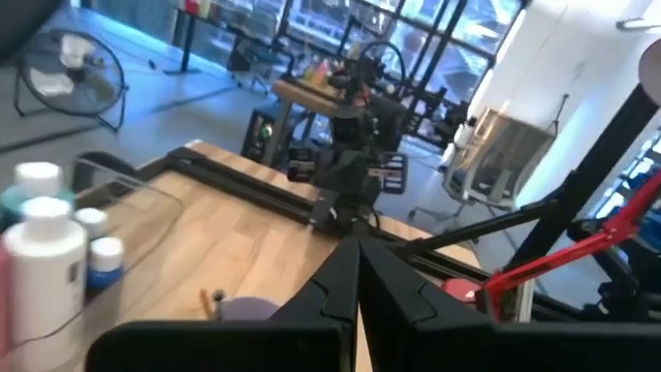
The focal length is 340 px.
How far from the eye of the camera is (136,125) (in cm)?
264.8

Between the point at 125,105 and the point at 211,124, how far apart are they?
71.9cm

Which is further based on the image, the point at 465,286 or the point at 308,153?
the point at 465,286

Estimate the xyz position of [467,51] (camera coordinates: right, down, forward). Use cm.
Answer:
(173.8, -178.2, 429.0)

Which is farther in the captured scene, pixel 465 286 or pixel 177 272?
pixel 465 286

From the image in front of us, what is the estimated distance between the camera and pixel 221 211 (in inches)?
24.21

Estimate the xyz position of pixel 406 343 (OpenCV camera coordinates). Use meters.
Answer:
(0.014, 0.029, 0.062)

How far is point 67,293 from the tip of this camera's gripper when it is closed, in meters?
0.29

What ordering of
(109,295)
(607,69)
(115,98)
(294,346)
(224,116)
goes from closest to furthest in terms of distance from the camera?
(294,346) < (109,295) < (115,98) < (224,116) < (607,69)

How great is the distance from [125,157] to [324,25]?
279.8cm

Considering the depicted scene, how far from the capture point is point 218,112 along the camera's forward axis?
3.52 m

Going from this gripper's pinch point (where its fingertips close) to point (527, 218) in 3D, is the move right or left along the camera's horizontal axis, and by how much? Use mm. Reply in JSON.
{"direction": "right", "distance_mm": 346}

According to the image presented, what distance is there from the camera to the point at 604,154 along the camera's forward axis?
0.55m

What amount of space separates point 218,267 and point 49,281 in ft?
0.81

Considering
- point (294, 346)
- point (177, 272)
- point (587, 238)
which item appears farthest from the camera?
point (587, 238)

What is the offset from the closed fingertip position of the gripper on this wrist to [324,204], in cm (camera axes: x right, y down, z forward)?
(-2.6, 1.1, 58.9)

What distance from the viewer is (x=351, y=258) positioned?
0.285 feet

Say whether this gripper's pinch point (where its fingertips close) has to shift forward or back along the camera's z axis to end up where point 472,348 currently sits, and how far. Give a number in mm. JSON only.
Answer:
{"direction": "back", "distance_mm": 69}

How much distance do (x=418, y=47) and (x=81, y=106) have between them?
3.38 m

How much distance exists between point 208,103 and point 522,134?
10.064ft

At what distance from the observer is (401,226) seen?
79.6 cm

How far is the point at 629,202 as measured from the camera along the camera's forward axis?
528 mm

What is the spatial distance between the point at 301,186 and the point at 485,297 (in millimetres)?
464

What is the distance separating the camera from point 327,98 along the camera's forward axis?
1.94 meters

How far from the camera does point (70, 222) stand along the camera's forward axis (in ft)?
0.87

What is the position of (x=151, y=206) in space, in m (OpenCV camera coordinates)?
(-0.301, 0.028, 0.553)
